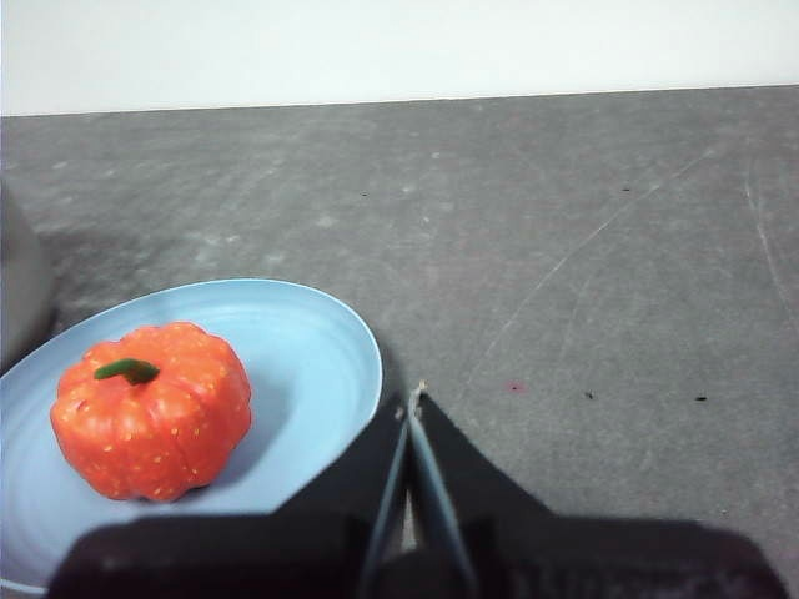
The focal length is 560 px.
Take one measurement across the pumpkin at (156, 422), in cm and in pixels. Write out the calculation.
Physical size: about 7.7 cm
Edge pixels: (125, 336), (183, 493)
Size in the image = sqrt((183 - 125)^2 + (493 - 336)^2) = 167 px
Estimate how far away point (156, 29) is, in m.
0.732
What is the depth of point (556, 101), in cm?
68.6
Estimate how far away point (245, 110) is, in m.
0.757
